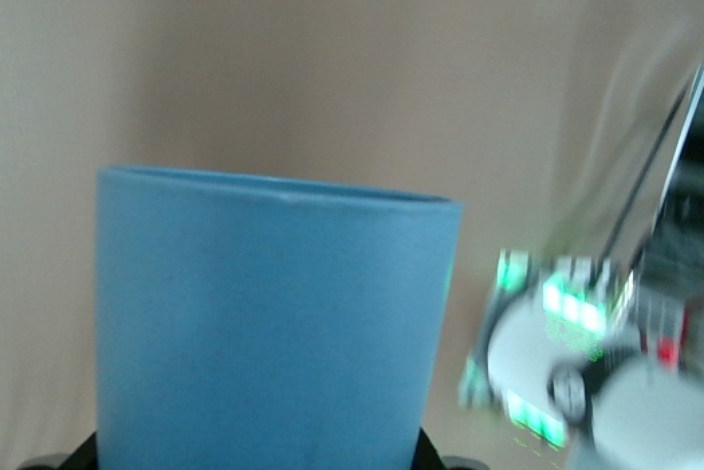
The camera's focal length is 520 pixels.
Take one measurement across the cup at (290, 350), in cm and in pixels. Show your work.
Actual size ≈ 7.1 cm
Edges: (97, 350), (435, 350)
Size in the image = 435 - 97 = 338 px
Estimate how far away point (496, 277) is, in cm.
61.6
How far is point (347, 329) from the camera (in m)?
0.094
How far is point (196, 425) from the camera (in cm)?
9.5
